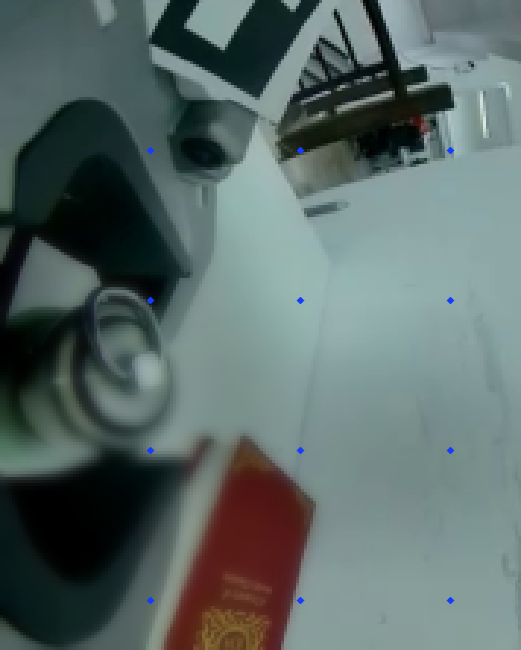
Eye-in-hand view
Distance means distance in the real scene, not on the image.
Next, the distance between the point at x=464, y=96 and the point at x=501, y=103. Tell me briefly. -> Roughly 20.5 inches.
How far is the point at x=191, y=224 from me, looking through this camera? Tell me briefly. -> Depth: 6.0 inches.
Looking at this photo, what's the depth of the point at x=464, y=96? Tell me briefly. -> Roughly 129.0 inches from the viewpoint.
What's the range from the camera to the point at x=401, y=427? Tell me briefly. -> Roughly 14.1 inches.
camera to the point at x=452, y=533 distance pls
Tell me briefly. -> I'd say 9.6 inches.
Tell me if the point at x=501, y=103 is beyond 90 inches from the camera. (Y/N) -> Y.
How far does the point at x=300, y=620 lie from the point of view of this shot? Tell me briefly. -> Somewhere near 10.5 inches.
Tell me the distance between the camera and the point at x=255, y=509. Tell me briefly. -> About 10.0 inches from the camera.
